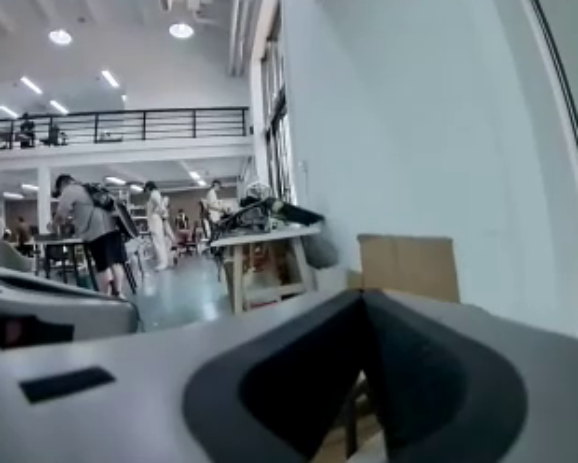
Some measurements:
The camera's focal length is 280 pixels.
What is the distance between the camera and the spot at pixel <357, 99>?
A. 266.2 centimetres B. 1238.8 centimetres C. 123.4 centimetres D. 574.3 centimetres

C.

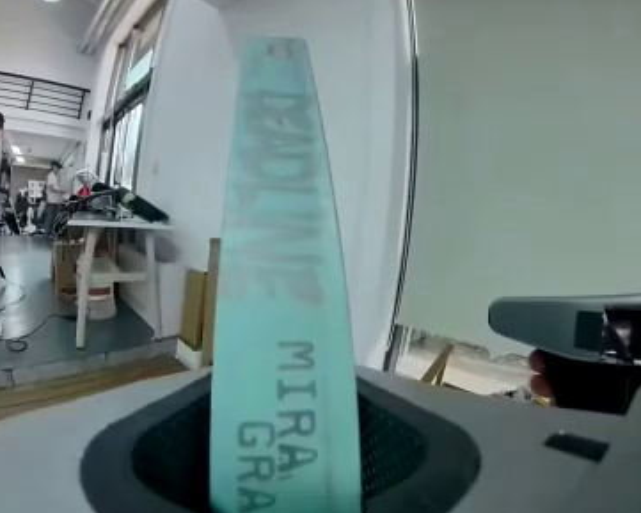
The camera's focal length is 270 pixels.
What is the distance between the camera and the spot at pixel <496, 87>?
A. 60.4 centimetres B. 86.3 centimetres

B.

